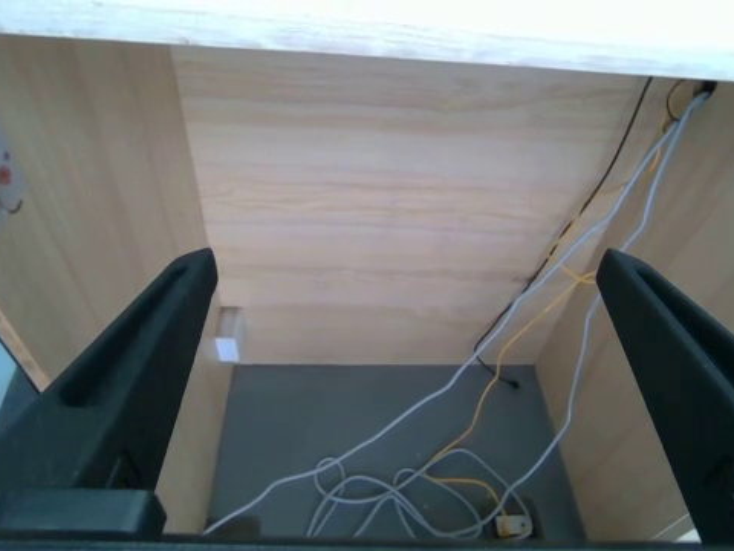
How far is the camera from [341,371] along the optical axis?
1141 mm

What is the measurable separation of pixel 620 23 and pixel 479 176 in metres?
0.581

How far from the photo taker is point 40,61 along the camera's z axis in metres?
0.377

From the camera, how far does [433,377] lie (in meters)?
1.149

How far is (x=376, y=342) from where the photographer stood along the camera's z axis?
110.4cm

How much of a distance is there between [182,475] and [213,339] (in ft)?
0.839

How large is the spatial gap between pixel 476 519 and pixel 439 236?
0.552 metres

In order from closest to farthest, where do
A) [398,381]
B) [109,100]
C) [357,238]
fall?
1. [109,100]
2. [357,238]
3. [398,381]

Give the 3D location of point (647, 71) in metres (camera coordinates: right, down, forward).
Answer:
(0.141, -0.102, 0.256)

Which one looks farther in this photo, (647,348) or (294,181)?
(294,181)

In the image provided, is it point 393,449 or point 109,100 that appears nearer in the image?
point 109,100

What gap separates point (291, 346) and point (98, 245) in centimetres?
65.2

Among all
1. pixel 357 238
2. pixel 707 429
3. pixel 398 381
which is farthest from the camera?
pixel 398 381

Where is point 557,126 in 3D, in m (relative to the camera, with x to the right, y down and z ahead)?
(0.284, -0.221, 0.763)

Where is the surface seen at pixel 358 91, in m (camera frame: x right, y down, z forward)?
(-0.012, -0.250, 0.703)

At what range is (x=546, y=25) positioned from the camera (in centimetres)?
24.1

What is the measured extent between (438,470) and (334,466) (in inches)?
8.31

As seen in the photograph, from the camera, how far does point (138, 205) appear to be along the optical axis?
56.2 centimetres

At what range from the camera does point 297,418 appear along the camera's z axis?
106.6 cm

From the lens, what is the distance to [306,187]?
805 millimetres

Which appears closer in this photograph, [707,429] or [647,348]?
[707,429]

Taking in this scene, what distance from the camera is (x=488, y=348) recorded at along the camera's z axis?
1146 mm

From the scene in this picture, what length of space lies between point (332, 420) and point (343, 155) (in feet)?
1.874
